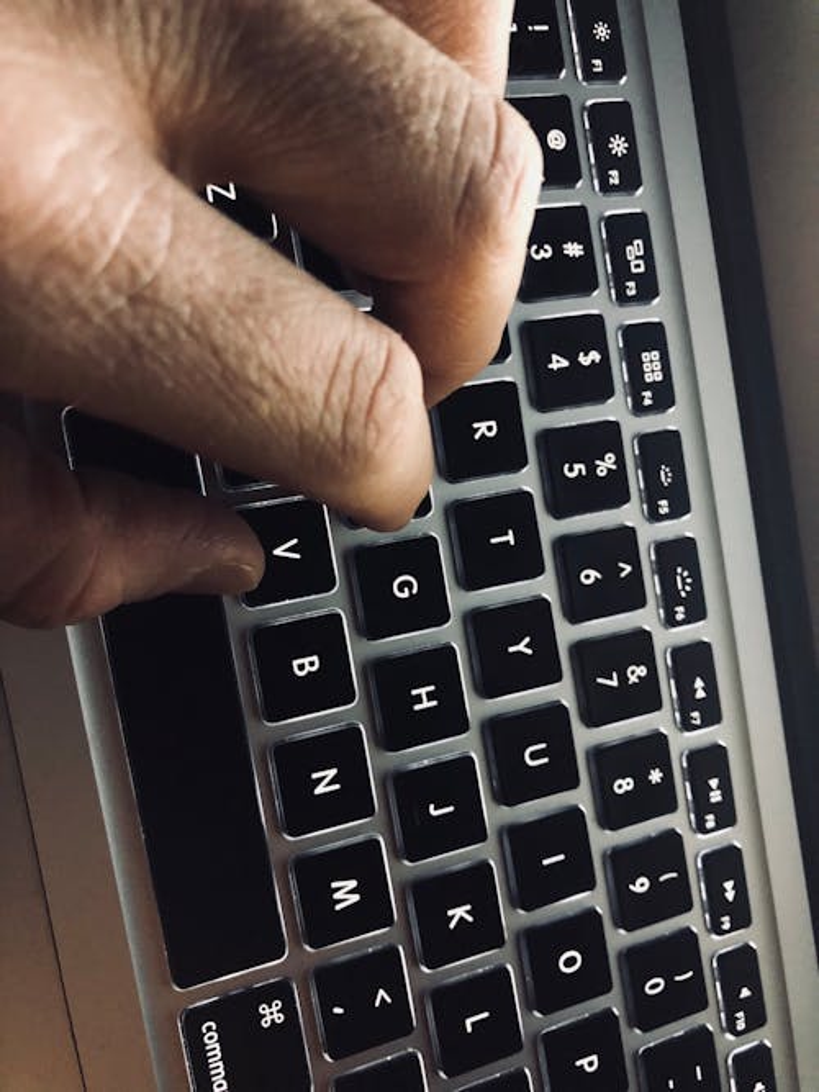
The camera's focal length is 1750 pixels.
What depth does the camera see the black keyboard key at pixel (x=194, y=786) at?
Roughly 28.1 centimetres.

